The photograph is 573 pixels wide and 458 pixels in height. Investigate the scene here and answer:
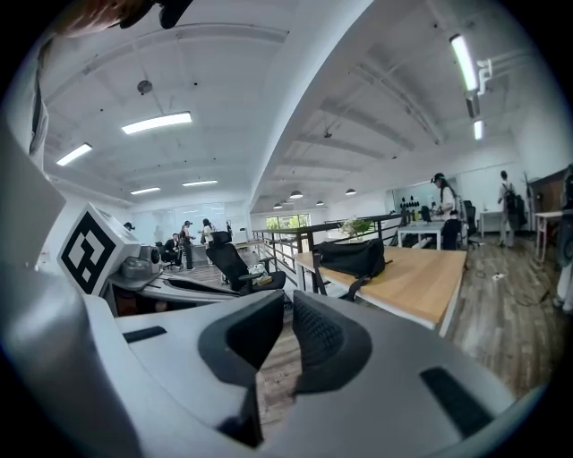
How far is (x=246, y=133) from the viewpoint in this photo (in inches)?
124.52

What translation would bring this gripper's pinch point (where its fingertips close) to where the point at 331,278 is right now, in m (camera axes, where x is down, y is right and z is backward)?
(0.250, 0.259, -0.625)

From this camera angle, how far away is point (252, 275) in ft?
4.047

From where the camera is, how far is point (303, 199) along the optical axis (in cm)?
664.3

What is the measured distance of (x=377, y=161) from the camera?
524.1 centimetres

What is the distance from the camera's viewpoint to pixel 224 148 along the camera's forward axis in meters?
3.616

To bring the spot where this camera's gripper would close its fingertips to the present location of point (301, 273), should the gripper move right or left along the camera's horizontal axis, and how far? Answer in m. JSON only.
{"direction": "right", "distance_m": 0.137}

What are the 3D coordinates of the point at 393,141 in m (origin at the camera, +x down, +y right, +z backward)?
(-2.948, 3.678, -3.548)

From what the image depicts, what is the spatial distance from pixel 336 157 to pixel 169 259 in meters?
7.374

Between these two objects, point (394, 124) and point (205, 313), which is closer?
point (205, 313)

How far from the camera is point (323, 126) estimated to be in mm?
3159

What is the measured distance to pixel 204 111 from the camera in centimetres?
211.4

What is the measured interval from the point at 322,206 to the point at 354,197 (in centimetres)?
171.5

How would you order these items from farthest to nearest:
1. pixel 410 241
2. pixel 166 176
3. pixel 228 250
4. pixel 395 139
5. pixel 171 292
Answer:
1. pixel 166 176
2. pixel 395 139
3. pixel 410 241
4. pixel 228 250
5. pixel 171 292

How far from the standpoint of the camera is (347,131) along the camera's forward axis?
3335 mm

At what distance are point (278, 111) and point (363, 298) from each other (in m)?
2.100

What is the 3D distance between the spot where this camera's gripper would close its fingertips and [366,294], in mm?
555

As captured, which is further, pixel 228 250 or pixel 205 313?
pixel 228 250

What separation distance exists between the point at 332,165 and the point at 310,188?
5.319ft

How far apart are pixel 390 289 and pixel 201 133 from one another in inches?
174.76

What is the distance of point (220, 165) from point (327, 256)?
5138 mm

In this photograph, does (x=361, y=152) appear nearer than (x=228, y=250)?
No

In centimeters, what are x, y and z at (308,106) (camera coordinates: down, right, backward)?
(-112.5, 19.1, -101.2)

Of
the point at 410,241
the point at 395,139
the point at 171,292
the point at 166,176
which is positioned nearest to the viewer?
the point at 171,292

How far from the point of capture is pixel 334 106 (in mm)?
2356

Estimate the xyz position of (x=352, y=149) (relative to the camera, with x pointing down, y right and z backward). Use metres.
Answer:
(-2.781, 2.338, -4.274)

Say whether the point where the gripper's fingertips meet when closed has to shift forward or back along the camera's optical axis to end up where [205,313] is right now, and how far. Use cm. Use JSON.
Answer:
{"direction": "back", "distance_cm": 5.1}
